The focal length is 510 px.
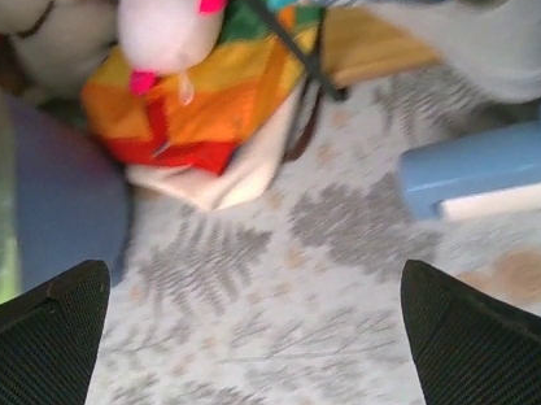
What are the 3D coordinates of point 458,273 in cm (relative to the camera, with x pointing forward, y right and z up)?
(37.0, 13.7, -5.2)

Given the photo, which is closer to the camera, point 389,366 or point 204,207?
point 389,366

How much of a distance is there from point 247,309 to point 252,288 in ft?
0.061

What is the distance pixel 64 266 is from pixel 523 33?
1.298 feet

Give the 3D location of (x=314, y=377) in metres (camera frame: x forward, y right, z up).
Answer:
(0.400, 0.035, -0.139)

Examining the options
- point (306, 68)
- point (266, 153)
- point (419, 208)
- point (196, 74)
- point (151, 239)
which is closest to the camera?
point (419, 208)

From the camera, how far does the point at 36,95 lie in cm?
57.7

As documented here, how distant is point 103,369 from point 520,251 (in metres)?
0.401

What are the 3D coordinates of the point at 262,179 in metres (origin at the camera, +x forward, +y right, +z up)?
(0.449, -0.007, 0.020)

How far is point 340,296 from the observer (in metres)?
0.408

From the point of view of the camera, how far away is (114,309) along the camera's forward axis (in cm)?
52.0

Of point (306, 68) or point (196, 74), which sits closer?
point (306, 68)

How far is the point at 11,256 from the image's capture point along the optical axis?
38.5cm

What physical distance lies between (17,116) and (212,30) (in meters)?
0.187

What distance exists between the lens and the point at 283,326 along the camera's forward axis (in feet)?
1.395

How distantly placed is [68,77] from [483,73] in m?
0.440

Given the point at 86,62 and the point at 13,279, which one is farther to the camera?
the point at 86,62

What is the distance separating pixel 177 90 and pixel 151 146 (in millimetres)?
59

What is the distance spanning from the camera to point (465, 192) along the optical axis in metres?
0.334

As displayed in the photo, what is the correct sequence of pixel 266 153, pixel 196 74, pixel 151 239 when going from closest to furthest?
pixel 266 153 < pixel 196 74 < pixel 151 239

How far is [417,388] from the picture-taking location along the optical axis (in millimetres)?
361

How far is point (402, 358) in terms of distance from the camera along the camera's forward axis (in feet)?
1.219

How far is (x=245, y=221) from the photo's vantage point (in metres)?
0.472
